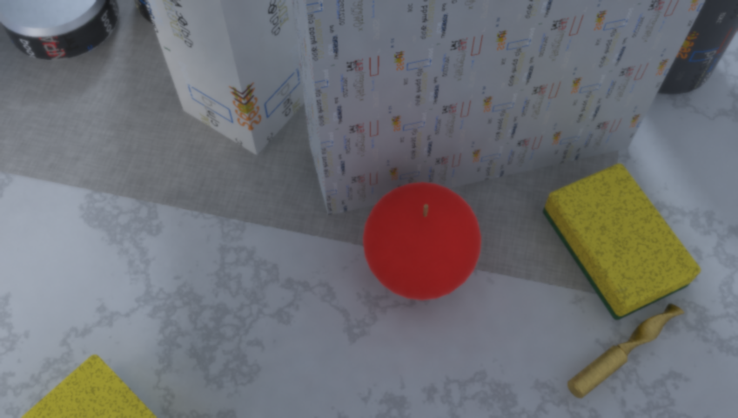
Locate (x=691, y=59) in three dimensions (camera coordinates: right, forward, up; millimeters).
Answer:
(221, 529, 102)

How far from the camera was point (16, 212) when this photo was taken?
524 millimetres

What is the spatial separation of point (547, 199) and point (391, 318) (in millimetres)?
129

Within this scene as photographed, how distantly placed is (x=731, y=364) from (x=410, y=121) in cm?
24.6

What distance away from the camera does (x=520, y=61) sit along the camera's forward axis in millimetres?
424

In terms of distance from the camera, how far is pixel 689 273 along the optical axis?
472mm

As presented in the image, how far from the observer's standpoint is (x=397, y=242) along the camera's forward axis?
442 millimetres

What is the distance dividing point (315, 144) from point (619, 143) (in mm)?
213

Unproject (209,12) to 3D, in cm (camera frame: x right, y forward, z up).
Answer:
(-8.9, 42.9, 10.9)

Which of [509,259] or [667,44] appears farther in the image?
[509,259]

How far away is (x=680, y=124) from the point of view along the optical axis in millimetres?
557

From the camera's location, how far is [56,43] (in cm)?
56.5

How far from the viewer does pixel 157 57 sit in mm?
587

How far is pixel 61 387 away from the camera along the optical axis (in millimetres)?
432

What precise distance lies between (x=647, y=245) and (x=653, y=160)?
87 millimetres

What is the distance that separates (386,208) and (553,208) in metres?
0.119

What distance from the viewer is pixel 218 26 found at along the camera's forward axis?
43.5 centimetres

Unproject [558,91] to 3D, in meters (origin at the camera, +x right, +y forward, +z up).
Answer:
(0.113, 0.460, 0.070)

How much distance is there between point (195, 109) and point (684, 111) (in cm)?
35.4

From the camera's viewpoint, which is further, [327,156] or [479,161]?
[479,161]
